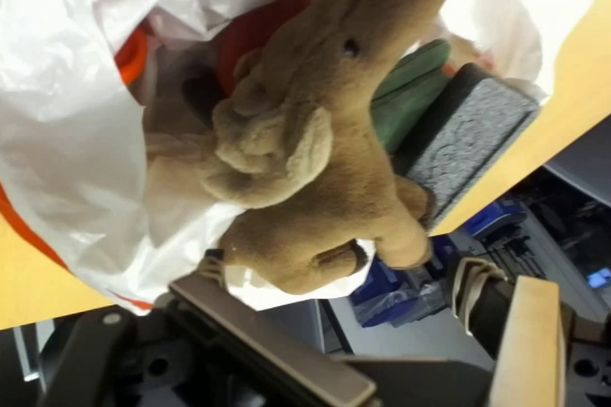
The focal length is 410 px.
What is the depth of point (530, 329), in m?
0.10
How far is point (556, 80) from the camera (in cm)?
47.4
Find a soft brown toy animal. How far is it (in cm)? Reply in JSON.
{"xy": [347, 198], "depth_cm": 19.8}
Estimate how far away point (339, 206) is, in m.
0.20
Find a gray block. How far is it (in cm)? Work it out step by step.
Pixel: (466, 136)
Opposite edges: (425, 112), (488, 169)
Size in the image = √((488 - 425)² + (169 - 112)²) = 85 px
Real size ≈ 5.4 cm
Depth = focal length × real size / size in the image = 410 × 5.4 / 85 = 26.0 cm
